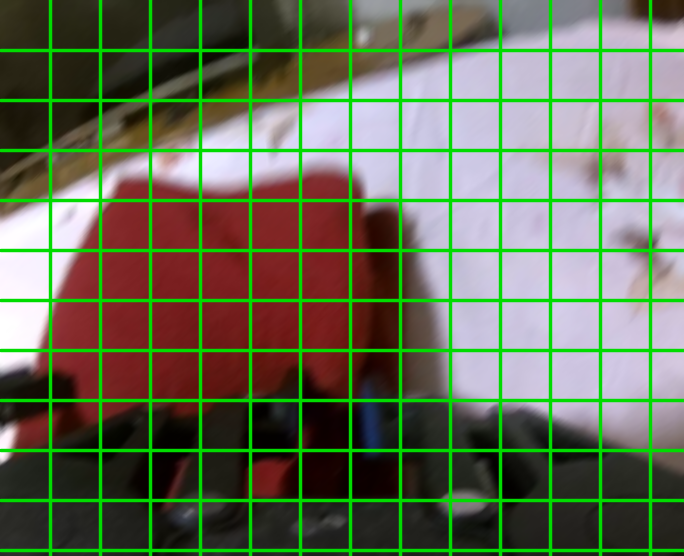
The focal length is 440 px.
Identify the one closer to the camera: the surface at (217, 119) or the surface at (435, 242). The surface at (435, 242).
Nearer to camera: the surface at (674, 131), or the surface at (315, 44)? The surface at (674, 131).
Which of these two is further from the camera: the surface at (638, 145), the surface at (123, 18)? The surface at (123, 18).
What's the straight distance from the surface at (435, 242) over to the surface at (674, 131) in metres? About 0.220 meters.
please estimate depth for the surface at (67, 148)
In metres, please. About 0.993 meters.
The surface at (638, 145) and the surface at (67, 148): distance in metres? About 1.227 meters.
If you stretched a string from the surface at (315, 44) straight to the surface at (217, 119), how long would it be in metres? About 0.346 meters.
